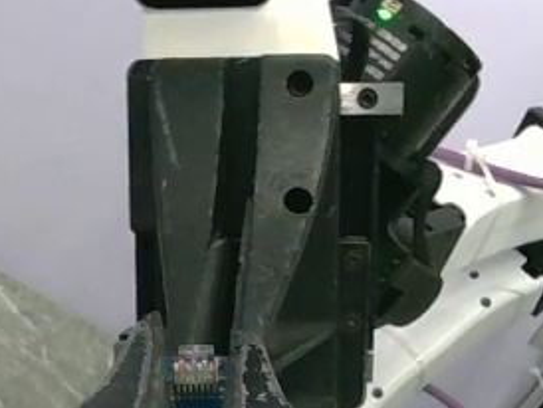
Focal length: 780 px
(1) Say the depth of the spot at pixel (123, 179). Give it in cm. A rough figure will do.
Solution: It's 76 cm away.
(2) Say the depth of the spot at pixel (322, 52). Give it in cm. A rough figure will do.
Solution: It's 21 cm away.
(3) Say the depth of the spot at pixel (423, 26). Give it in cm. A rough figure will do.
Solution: It's 29 cm away.
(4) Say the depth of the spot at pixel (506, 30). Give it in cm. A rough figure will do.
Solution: It's 70 cm away.
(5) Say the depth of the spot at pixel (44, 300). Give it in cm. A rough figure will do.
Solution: It's 75 cm away.
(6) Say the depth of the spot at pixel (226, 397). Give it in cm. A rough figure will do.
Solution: It's 11 cm away.
